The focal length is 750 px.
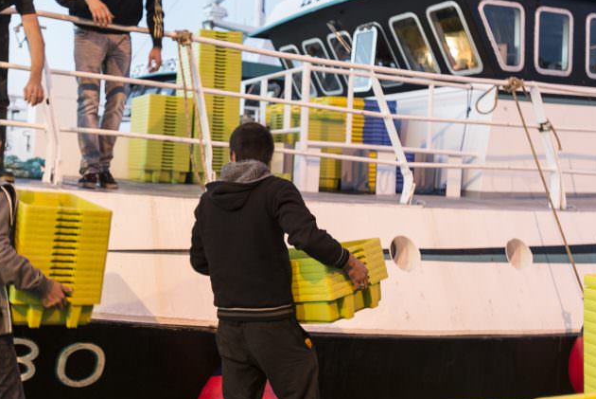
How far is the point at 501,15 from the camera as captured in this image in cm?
830

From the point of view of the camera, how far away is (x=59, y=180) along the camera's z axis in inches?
176

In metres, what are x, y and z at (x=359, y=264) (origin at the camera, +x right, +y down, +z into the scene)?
(0.27, 0.29, 3.41)

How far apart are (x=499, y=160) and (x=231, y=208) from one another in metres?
5.02

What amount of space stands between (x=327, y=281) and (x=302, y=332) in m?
0.26

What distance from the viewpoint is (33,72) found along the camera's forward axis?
4061 mm

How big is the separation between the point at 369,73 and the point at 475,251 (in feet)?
4.90

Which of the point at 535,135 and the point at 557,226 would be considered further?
the point at 535,135

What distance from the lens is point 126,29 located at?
15.8 feet

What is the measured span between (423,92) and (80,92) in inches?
183

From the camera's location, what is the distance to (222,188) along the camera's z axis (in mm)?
3343

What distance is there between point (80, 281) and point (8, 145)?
21.0 ft

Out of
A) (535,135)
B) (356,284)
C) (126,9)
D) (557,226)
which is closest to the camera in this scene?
(356,284)

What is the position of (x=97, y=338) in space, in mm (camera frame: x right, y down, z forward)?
(-1101, 766, 4084)

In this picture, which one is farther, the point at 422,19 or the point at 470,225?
the point at 422,19

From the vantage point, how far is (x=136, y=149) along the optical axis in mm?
7080

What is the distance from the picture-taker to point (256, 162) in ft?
11.0

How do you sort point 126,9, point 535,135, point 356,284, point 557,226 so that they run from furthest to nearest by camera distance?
point 535,135, point 557,226, point 126,9, point 356,284

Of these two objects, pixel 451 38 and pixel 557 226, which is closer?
pixel 557 226

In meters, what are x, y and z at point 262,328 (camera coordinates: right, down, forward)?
(-0.16, 0.55, 3.27)

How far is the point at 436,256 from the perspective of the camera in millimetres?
5337

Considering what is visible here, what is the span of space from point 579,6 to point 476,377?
514cm

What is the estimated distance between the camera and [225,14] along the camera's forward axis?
29.4 meters
